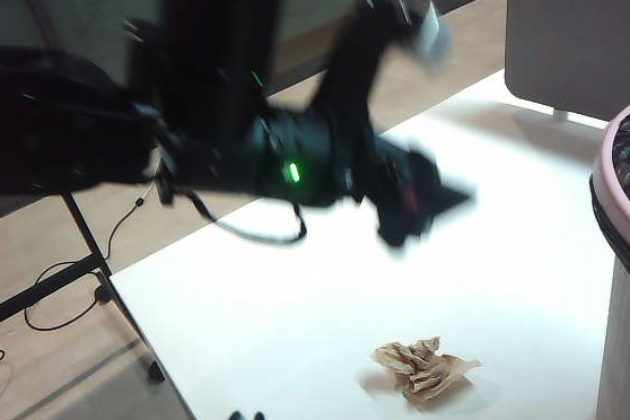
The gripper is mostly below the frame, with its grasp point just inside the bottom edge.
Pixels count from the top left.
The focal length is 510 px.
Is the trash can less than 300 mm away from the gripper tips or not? yes
